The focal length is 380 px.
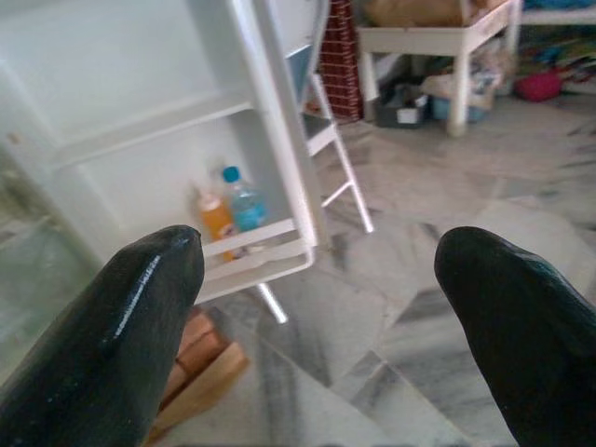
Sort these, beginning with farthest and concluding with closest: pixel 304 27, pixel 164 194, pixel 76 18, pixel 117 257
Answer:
1. pixel 304 27
2. pixel 164 194
3. pixel 76 18
4. pixel 117 257

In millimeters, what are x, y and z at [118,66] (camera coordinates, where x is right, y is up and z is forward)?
(-248, 214, 516)

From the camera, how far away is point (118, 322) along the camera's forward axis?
6.0 centimetres

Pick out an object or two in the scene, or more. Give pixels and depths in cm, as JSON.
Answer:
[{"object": "door shelf", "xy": [251, 247], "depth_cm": 67.4}]

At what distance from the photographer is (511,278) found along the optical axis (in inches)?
2.84

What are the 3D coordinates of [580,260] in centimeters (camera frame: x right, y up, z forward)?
(68.1, -8.9, 92.4)

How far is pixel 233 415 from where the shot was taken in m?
0.841

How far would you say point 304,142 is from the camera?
0.649 meters

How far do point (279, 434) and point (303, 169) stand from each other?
550 millimetres

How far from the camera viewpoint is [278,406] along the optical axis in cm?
83.4

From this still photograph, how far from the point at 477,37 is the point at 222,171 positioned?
44.79 inches

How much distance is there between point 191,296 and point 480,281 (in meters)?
0.068

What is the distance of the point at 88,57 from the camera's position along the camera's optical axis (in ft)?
1.649

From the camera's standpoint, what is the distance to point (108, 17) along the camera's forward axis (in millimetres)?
480

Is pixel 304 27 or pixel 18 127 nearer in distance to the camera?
pixel 18 127

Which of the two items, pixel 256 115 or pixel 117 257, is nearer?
pixel 117 257

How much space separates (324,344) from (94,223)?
1.879ft

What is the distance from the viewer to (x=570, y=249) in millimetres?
956
